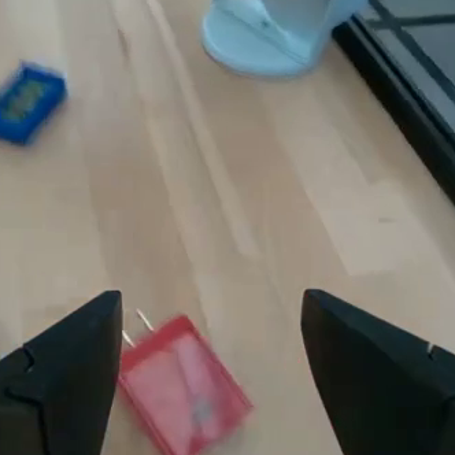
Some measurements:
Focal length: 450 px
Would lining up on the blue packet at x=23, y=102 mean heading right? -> No
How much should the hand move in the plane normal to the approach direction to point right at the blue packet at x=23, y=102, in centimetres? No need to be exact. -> 12 centimetres to the left, 3 centimetres up
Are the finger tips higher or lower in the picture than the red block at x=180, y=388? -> Higher
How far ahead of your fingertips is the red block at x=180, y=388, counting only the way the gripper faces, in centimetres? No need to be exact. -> Around 7 centimetres
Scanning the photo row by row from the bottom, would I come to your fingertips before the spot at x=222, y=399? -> No
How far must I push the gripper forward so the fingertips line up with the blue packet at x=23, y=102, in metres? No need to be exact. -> Around 0.22 metres
